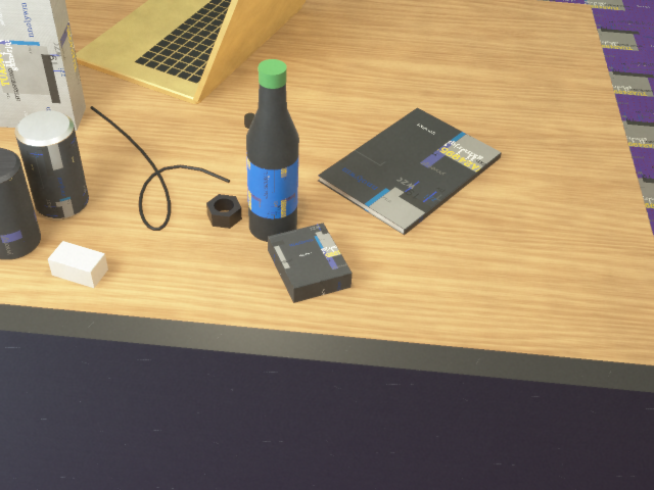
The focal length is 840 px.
[request] What is the depth value of the nut at (226, 216)?
[reply] The depth is 1024 mm.
[request] Depth to the block at (78, 264), please.
[reply] Roughly 946 mm.
[request] Which would the camera see as farther away: the point at (237, 152) or the box at (309, 262)?
[reply] That's the point at (237, 152).
